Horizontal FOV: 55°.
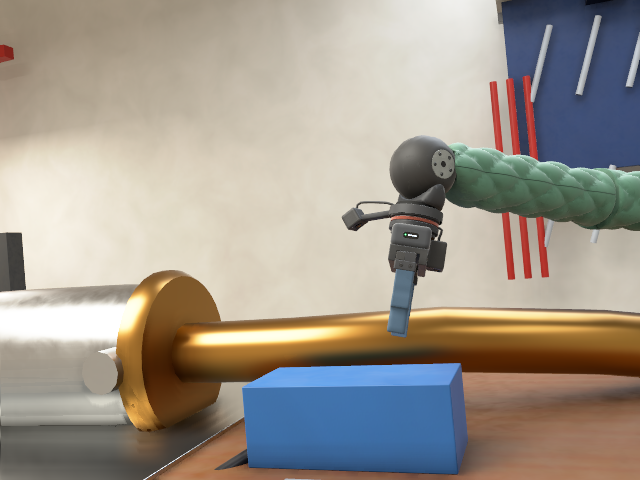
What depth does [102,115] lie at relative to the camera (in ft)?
13.567

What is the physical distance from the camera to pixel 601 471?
2.334ft

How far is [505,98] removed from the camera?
3295 millimetres

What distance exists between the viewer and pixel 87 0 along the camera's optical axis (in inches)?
164.14

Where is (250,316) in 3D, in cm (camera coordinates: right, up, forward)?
(-43.0, -47.4, 379.0)

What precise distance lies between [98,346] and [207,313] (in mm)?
231

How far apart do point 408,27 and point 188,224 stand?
1.800 metres

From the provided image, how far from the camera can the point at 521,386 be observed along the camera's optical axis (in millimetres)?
1148

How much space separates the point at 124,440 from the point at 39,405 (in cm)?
20.7

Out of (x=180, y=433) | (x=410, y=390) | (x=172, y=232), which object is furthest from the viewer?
(x=172, y=232)

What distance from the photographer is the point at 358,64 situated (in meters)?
3.557

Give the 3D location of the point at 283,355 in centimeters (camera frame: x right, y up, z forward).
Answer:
(-6.0, -19.0, 100.5)

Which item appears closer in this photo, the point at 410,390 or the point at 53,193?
the point at 410,390

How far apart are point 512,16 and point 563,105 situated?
0.522 m

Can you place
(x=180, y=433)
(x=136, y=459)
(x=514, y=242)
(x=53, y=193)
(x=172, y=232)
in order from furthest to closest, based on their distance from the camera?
(x=53, y=193) > (x=172, y=232) > (x=514, y=242) > (x=180, y=433) > (x=136, y=459)

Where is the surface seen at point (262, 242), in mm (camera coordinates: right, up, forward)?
(-353, -15, 3760)

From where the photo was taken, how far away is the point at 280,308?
3.725 m

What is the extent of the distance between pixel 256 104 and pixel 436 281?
5.023 ft

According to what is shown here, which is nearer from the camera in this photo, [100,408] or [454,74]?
[100,408]

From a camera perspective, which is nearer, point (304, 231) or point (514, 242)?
point (514, 242)

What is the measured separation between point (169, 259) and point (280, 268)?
780 mm

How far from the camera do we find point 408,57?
3.462 meters

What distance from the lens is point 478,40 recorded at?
3.338m
